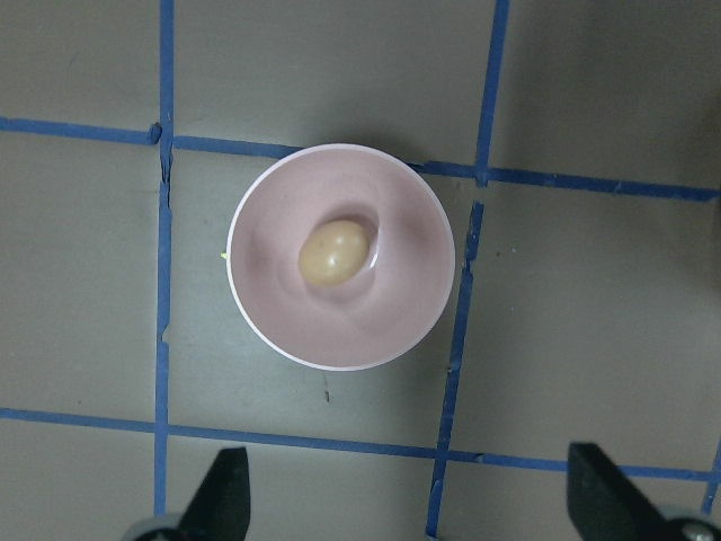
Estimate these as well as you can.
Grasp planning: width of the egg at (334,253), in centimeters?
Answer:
5.1 cm
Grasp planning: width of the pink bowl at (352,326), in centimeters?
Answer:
14.8 cm
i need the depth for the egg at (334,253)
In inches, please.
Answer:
Roughly 15.2 in from the viewpoint.
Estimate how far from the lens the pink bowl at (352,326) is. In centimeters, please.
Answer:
Looks like 39.4 cm.
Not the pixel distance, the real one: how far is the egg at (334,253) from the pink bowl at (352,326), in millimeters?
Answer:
I'd say 57 mm.
